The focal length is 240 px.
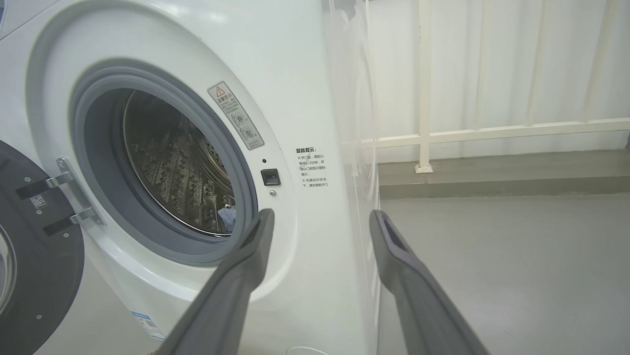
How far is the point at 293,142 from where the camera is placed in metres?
0.257

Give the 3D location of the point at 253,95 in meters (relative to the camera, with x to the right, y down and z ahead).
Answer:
(-0.061, -0.104, 0.243)

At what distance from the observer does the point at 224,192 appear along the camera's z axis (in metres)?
0.793

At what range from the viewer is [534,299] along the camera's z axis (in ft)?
1.898

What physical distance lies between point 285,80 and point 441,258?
75.2 centimetres

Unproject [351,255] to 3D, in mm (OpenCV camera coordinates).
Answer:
(48, 74, 311)

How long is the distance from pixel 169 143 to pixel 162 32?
0.506 metres

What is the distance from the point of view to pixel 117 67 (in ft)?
0.957

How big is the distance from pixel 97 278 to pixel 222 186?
69.8 centimetres

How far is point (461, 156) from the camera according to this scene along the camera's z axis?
3.953ft

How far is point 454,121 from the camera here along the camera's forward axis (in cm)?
109.2

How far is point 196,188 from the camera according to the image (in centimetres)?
73.1

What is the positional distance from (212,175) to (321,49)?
688 millimetres

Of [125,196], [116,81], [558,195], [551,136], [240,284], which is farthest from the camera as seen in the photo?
[551,136]

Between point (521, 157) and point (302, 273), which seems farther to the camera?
point (521, 157)

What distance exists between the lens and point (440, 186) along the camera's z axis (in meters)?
1.045

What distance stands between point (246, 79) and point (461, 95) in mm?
1124

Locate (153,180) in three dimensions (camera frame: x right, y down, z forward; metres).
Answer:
(-0.415, -0.047, 0.620)

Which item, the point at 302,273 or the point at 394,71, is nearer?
the point at 302,273

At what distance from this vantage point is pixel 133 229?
1.478 ft

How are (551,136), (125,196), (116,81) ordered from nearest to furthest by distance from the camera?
(116,81)
(125,196)
(551,136)

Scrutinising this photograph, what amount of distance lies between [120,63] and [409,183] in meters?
1.048
